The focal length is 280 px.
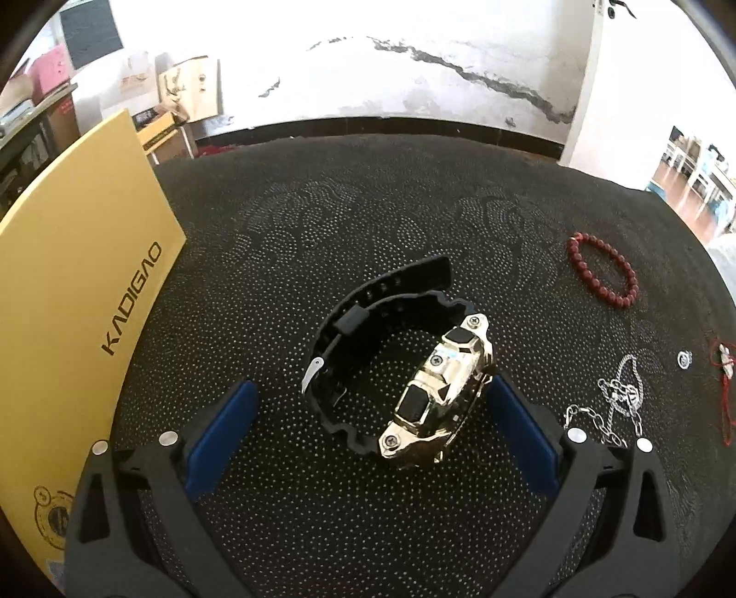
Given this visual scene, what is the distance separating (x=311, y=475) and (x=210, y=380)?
0.07 metres

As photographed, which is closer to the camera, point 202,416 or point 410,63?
point 202,416

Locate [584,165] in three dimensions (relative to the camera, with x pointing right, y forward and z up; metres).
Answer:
(0.874, 0.800, 0.536)

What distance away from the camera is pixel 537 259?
158 millimetres

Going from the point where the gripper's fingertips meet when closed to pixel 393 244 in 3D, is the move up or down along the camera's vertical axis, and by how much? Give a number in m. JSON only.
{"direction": "up", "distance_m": 0.067}

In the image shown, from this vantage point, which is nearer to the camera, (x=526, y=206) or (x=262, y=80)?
(x=526, y=206)

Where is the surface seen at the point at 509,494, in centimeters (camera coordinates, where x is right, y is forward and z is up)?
(5.8, 8.5, -8.1)

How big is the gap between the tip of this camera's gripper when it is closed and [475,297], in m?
0.07

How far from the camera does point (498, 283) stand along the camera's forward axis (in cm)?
14.7

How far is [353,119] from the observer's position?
3.944 ft

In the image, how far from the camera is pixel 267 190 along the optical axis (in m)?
0.21

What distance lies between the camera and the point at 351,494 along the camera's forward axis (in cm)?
9.0

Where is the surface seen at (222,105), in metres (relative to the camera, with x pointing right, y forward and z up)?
(-0.775, 1.080, 1.018)

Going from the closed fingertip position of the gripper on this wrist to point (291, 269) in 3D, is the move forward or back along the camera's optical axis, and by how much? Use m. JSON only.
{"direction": "forward", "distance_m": 0.025}

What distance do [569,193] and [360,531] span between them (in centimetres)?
30.5

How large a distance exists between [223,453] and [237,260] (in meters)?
0.12

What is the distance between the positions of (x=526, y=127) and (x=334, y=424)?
1637 millimetres

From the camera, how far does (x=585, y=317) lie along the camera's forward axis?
0.13 metres

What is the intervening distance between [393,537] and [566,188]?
30.7 cm

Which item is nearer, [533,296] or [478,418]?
[478,418]

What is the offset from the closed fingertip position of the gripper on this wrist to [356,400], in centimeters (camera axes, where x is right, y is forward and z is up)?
(-0.5, -1.7, -0.8)

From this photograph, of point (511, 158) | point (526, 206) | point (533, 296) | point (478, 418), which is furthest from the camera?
point (511, 158)

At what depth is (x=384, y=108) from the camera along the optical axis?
115.0 cm

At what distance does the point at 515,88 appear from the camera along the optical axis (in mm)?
961

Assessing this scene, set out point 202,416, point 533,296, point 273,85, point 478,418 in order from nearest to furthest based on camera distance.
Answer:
point 202,416
point 478,418
point 533,296
point 273,85

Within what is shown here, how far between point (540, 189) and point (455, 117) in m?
1.27

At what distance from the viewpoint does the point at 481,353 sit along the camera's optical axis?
0.09 m
